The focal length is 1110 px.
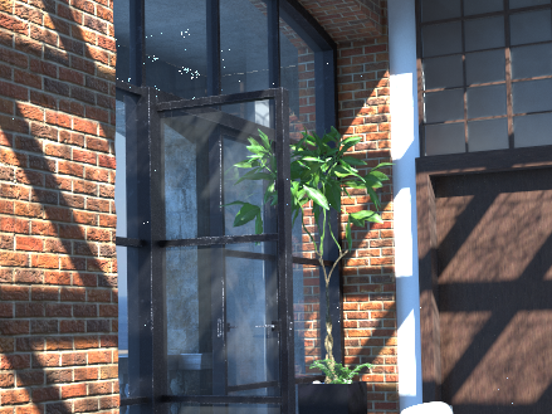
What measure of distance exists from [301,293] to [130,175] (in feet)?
7.38

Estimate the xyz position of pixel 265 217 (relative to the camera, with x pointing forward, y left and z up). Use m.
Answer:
(5.78, 0.05, -0.05)

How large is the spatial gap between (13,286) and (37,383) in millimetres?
405

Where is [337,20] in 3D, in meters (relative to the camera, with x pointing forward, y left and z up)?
(8.17, -0.45, 1.35)

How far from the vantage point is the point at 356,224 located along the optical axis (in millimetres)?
7492

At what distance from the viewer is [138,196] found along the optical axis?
599cm

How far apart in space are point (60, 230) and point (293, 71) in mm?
3694

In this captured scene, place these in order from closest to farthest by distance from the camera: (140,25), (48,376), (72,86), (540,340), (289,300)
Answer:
1. (48,376)
2. (72,86)
3. (289,300)
4. (140,25)
5. (540,340)

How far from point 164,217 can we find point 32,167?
5.52 ft

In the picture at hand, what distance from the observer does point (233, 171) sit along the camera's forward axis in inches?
232

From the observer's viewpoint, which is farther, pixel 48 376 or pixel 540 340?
pixel 540 340

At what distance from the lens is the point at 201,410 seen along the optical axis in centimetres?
585

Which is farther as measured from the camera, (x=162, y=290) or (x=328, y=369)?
(x=328, y=369)

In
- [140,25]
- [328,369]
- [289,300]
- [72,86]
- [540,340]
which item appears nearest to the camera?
[72,86]

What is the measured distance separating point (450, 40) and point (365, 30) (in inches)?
24.8

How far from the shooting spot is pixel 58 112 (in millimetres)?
4612

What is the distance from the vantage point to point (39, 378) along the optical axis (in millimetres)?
4370

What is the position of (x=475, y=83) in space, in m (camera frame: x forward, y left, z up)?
(8.02, -1.42, 0.88)

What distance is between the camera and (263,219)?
19.0 feet

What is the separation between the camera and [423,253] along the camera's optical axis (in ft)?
26.4

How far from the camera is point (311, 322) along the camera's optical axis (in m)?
7.95

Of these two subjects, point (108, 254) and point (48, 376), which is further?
point (108, 254)

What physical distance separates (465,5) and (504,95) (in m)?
0.73
